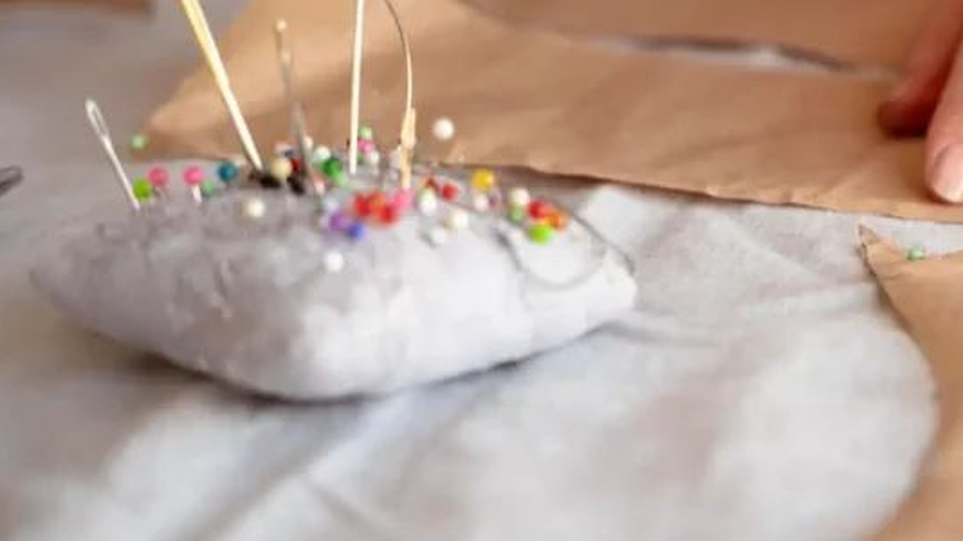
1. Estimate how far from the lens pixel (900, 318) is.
20.1 inches
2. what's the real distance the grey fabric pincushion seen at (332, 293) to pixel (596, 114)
5.6 inches
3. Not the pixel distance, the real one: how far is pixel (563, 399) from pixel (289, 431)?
2.1 inches
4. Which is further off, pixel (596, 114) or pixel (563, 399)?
pixel (596, 114)
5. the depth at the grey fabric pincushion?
18.6 inches
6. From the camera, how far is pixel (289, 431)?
18.9 inches
